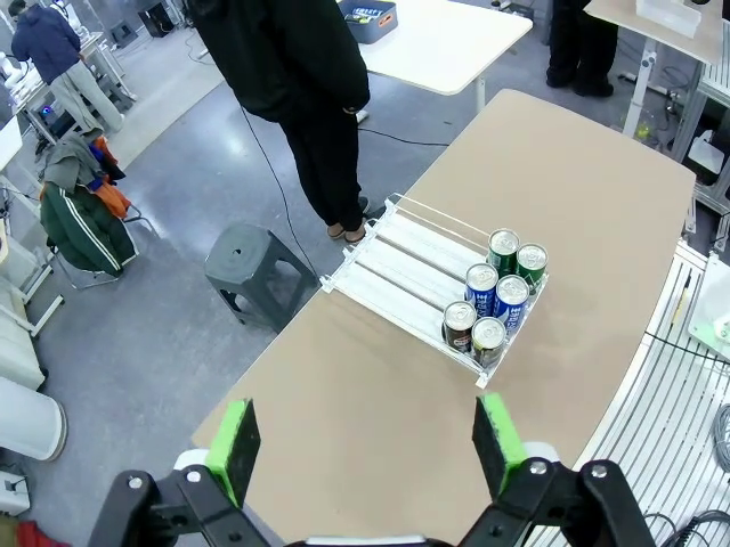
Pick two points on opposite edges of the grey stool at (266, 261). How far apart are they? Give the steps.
Physical size ≈ 27.1 cm
Edges: (242, 296), (281, 241)
Size in pixels = √((281 - 242)² + (296 - 241)²) = 67 px
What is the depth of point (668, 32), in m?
1.096
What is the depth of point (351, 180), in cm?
160.6
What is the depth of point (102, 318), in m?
2.110
